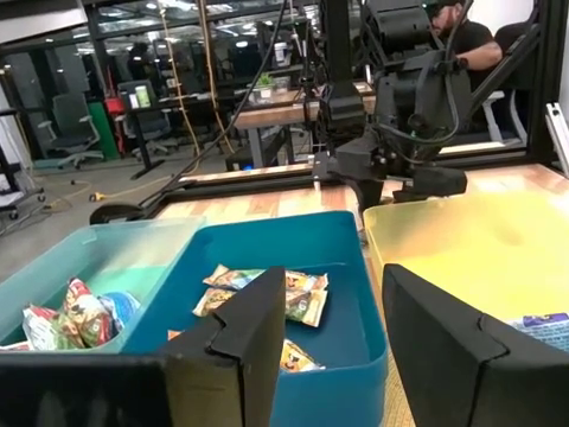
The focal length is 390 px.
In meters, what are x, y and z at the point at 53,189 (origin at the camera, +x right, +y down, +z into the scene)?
(-2.437, -0.256, 4.156)

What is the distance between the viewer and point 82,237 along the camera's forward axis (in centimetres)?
53.4

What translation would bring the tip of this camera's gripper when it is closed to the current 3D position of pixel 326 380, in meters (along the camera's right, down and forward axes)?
(0.010, 0.077, 0.113)

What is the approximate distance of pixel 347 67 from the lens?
0.645m

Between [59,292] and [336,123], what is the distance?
487mm

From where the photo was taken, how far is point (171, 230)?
0.527m

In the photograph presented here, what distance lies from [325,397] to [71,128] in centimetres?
517.3

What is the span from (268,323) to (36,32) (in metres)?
5.449

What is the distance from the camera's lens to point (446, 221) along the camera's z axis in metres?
0.494

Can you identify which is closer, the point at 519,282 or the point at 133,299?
the point at 519,282

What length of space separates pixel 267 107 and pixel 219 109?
6.937 ft

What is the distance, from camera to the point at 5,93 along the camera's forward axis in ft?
14.441

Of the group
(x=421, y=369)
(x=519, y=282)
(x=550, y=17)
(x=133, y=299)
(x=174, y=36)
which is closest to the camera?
(x=421, y=369)

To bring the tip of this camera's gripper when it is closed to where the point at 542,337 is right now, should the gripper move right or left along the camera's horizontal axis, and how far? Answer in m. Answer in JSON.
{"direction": "right", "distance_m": 0.180}

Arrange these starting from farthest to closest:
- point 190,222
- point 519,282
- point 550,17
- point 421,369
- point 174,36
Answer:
point 174,36 > point 550,17 > point 190,222 > point 519,282 > point 421,369

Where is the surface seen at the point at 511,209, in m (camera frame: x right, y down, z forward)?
(0.270, -0.005, 0.441)

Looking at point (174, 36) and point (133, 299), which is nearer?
point (133, 299)

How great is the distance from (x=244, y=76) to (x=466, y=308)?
4.418m

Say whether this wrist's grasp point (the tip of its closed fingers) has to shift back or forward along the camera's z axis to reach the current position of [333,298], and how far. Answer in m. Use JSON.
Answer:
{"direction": "forward", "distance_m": 0.297}

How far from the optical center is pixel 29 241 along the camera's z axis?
315.0 cm

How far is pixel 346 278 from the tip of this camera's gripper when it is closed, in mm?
340

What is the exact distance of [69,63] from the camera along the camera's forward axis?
4.443m

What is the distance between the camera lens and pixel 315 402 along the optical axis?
23.2 cm

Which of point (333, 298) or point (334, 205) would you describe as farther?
point (334, 205)

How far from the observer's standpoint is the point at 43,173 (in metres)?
4.826

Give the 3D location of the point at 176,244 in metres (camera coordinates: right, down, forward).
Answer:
(-0.148, 0.043, 0.533)

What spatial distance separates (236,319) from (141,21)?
4.918 m
